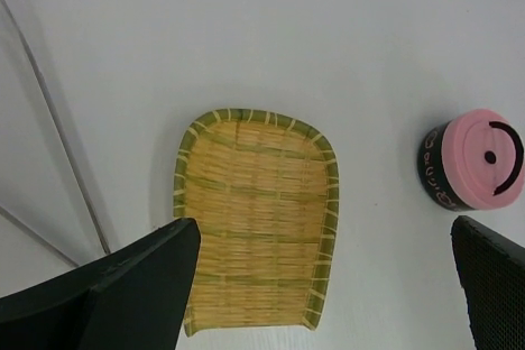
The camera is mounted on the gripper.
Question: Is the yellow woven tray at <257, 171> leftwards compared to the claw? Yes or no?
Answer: Yes

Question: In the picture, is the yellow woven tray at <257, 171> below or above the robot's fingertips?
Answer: Above

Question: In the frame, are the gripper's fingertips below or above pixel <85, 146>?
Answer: Below

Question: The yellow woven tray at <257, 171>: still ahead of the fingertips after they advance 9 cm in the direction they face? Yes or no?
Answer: Yes

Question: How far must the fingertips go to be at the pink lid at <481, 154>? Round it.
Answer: 17 in

